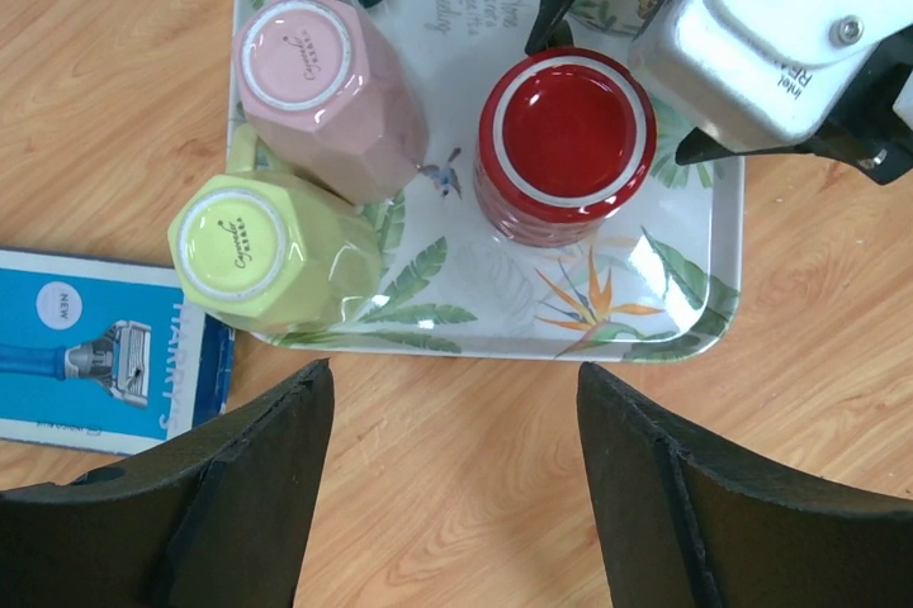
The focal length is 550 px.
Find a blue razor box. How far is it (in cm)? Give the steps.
Pixel: (70, 357)
Endpoints: (54, 444), (77, 256)
Apparent size = √((77 - 54)² + (444 - 256)²) = 189 px
Actual size ≈ 11.3 cm
Distance from the camera = focal length × actual size / apparent size = 550 × 11.3 / 189 = 32.9 cm
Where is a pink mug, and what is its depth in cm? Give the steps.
Pixel: (331, 108)
Endpoints: (269, 147), (393, 50)
Apparent size = √((393 - 269)² + (147 - 50)²) = 157 px
Actual size ≈ 7.1 cm
Distance from the camera = focal length × actual size / apparent size = 550 × 7.1 / 157 = 24.9 cm
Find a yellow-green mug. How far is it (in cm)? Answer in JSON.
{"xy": [271, 241], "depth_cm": 23.0}
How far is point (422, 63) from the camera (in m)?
0.34
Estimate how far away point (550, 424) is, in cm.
33.8
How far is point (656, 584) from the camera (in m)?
0.09
